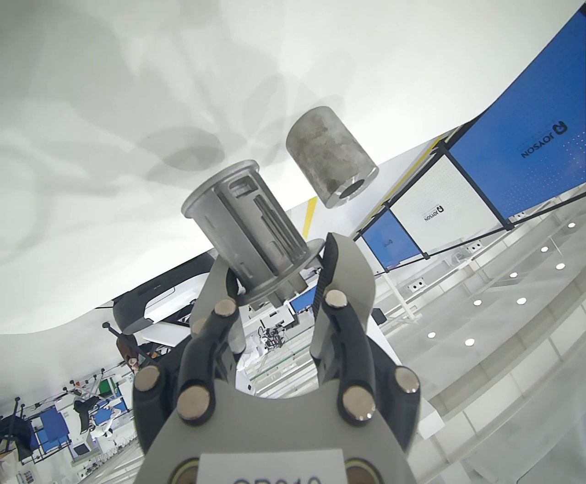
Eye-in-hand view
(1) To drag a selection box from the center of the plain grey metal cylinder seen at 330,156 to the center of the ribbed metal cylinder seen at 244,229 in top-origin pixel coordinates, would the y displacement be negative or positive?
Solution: Positive.
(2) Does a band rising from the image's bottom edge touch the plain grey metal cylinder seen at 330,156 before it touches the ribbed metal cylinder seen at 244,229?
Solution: No.
